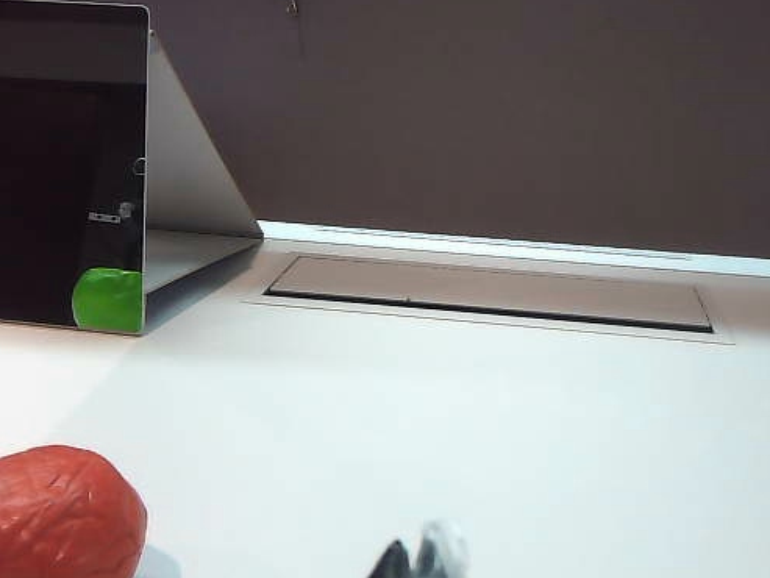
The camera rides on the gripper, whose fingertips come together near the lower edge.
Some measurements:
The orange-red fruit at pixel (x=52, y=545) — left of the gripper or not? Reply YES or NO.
YES
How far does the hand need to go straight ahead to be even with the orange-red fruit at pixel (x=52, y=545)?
Around 10 cm to go.
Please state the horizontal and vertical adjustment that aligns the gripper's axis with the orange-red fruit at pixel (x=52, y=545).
Shift 15 cm to the left and 14 cm down.
